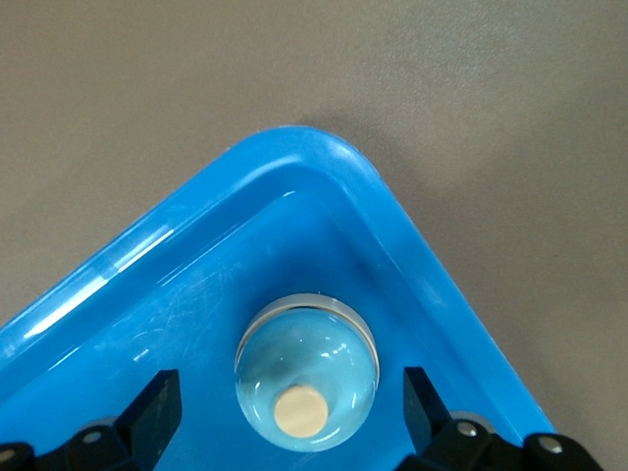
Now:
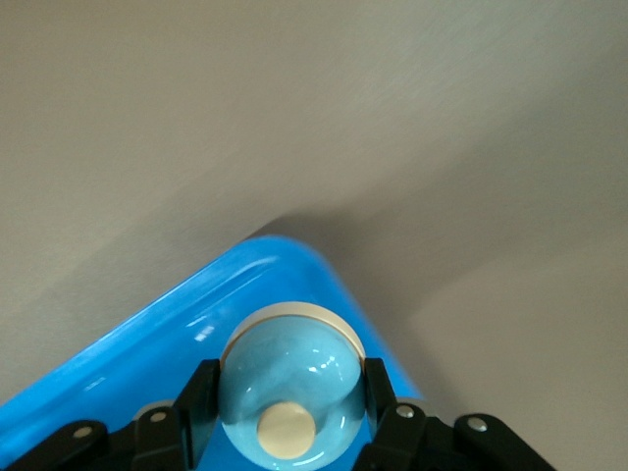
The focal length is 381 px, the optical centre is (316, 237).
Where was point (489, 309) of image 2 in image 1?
[592, 242]
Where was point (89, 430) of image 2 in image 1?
on the gripper
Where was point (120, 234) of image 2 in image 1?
[83, 154]
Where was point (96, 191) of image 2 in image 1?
[50, 96]
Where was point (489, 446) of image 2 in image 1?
on the gripper
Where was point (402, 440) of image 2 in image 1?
on the gripper
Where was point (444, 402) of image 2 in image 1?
[532, 379]
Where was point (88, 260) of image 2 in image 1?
[41, 194]
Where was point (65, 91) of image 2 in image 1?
out of view
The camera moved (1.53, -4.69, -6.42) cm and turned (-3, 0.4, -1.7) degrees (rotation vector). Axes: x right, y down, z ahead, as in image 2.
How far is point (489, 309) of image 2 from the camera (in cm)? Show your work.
Same point in image 1: (592, 242)
Lens distortion: small
Corrected for the turn = (592, 242) rotated by (3, -0.4, 1.7) degrees = (588, 230)
Disparity in x = 588 - 489 = 99 px
Pixels from centre = 588 - 316 = 272 px
Depth = (focal length * move right - pixels from centre * move ahead) / disparity = (381 * 1.53 - 272 * (-6.42)) / 99 = (582.93 - (-1746.24)) / 99 = 2329.17 / 99 = 23.5 cm
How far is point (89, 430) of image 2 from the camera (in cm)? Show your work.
Same point in image 1: it moves with the camera, so can't triangulate
Depth: about 10.4 cm
